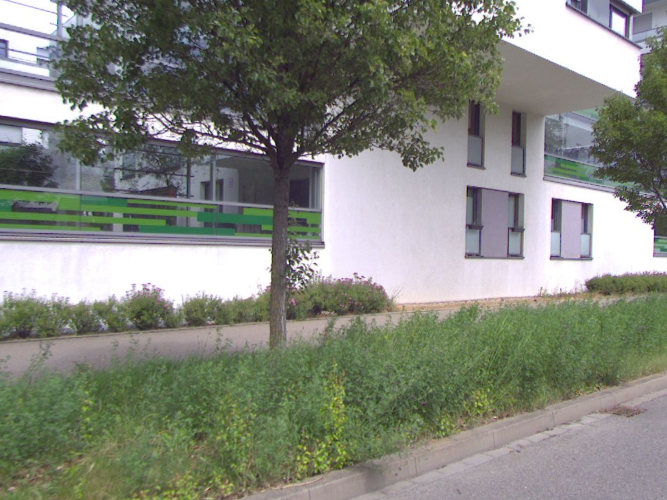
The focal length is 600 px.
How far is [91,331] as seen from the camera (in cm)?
1027

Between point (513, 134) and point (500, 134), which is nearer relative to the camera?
point (500, 134)

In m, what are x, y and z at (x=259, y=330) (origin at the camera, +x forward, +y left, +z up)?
(11.39, 1.39, -1.48)

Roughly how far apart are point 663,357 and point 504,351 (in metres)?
3.71

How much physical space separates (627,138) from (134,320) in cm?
1092

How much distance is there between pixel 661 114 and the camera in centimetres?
1261

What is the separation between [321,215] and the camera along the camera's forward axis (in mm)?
15597

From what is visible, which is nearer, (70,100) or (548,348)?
(70,100)

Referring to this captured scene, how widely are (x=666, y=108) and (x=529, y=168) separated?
878cm

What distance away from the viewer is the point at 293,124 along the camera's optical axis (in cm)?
559

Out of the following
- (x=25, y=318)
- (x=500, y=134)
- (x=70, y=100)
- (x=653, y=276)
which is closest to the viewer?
(x=70, y=100)

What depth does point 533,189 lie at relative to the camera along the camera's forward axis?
877 inches

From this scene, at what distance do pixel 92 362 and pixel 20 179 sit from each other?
699 cm

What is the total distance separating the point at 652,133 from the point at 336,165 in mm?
7235

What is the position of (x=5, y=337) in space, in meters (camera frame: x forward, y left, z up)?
(9.47, 5.20, -1.33)

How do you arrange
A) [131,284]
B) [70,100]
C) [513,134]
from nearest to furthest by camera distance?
[70,100] < [131,284] < [513,134]

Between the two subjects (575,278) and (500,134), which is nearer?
(500,134)

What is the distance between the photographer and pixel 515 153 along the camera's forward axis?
21565mm

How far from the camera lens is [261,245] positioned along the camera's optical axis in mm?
14189

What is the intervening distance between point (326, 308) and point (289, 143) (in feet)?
27.8

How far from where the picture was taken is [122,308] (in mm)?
10637

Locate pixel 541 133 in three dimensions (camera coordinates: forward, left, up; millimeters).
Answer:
(22610, -7708, 4171)

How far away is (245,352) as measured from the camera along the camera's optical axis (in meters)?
7.85
